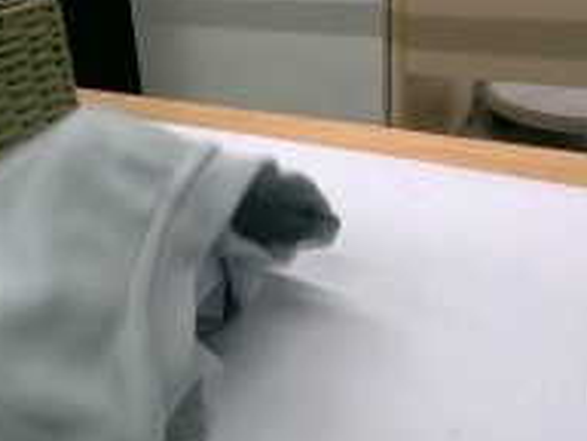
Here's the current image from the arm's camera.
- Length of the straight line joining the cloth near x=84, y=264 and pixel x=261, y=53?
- 5.1 ft
